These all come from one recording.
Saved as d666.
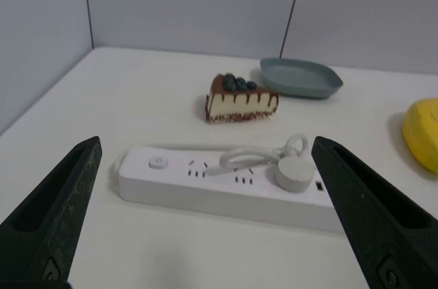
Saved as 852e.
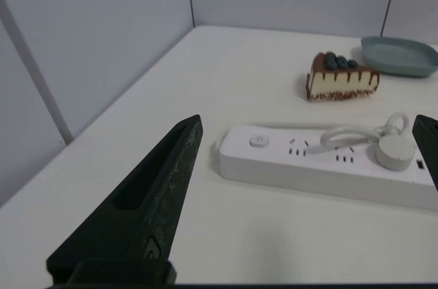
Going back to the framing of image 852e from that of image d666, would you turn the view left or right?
Left.

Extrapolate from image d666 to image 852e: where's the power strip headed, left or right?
Right.

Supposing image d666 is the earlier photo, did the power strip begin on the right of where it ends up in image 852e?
No.

